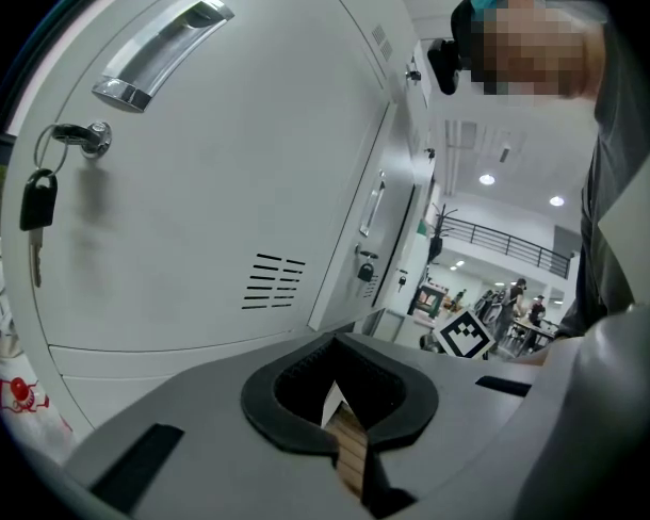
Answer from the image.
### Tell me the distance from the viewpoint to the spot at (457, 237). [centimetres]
470 cm

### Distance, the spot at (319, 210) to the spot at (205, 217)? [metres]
0.12 m

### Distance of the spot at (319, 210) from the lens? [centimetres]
18 cm

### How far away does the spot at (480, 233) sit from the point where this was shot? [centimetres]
422 cm

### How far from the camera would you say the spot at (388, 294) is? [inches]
21 in

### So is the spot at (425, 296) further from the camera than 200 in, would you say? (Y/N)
N

